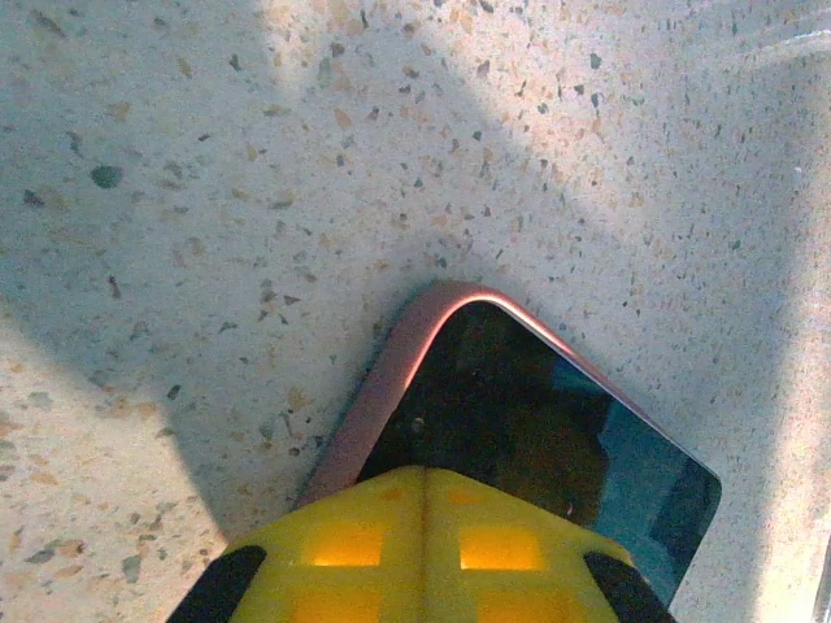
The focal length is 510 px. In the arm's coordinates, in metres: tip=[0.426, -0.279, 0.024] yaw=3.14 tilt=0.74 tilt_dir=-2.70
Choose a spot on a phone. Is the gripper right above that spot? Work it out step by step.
Phone: at (474, 390)
Spot straight below the gripper: (383, 471)
Error right in the picture ≈ 0.014 m
Error up in the picture ≈ 0.017 m
Picture right, in the arm's axes = (cos(yaw), sin(yaw)) = (cos(3.14), sin(3.14)) = (-1.000, 0.002)
Picture up, in the arm's axes = (-sin(yaw), cos(yaw)) = (-0.002, -1.000)
Move = error right × picture right + error up × picture up = 0.014 × (-1.000, 0.002) + 0.017 × (-0.002, -1.000) = (-0.014, -0.017) m
New position = tip + move = (0.426, -0.279) + (-0.014, -0.017) = (0.412, -0.296) m
Length of the move = √((-0.014)² + (-0.017)²) = 0.022 m
Lined up (within 0.02 m)? 0.022 ≥ 0.02, so no
